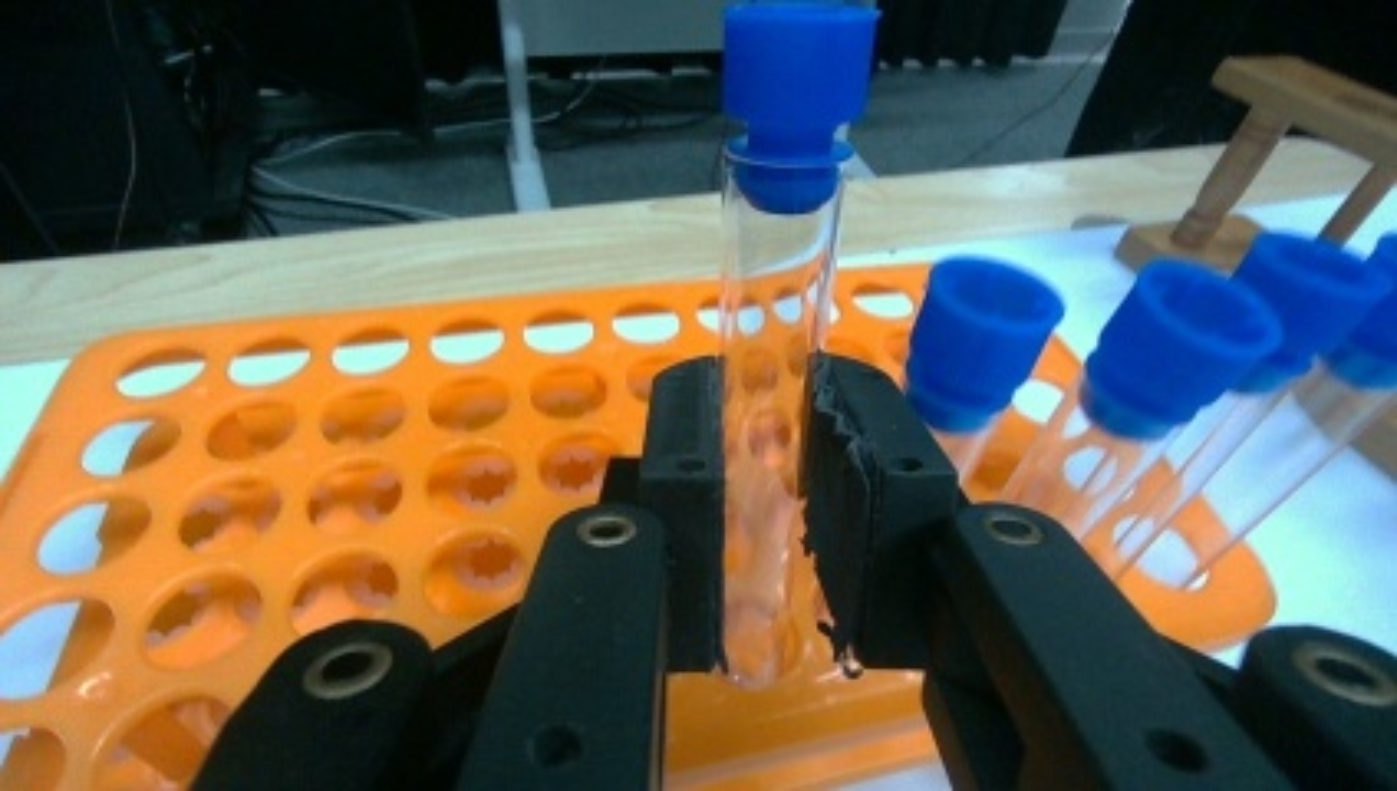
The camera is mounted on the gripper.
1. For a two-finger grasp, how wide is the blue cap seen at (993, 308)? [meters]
0.015 m.
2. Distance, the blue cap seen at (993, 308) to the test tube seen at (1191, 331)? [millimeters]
21 mm.
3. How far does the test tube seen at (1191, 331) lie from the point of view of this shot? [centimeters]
8.0 cm.
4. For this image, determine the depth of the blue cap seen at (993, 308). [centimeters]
8.7 cm.
